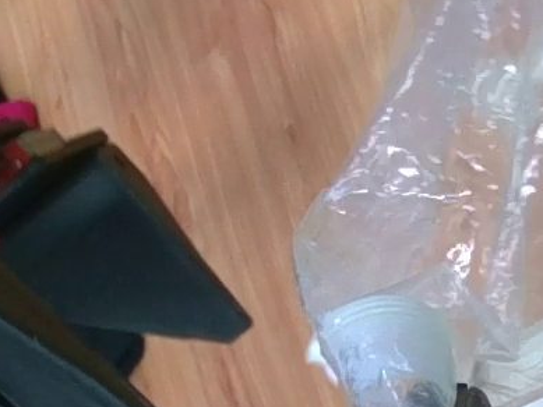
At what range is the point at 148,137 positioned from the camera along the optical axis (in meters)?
0.57

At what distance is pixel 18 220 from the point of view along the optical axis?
1.040ft

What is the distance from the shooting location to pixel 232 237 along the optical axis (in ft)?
1.70

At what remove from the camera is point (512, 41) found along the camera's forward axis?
0.841ft

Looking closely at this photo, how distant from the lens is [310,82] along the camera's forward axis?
47.2 cm

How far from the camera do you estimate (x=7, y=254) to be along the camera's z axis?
0.32 meters

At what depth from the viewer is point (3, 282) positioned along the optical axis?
0.751ft

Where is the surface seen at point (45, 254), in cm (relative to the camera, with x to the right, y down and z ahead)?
(-7.3, 1.8, 32.3)

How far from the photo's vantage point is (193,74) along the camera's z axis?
0.54 meters

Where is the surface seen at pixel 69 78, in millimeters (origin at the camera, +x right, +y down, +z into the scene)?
(-123, -77, 624)

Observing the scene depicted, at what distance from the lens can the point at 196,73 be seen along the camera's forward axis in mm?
535

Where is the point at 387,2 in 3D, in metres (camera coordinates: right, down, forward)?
(0.056, -0.094, 0.434)
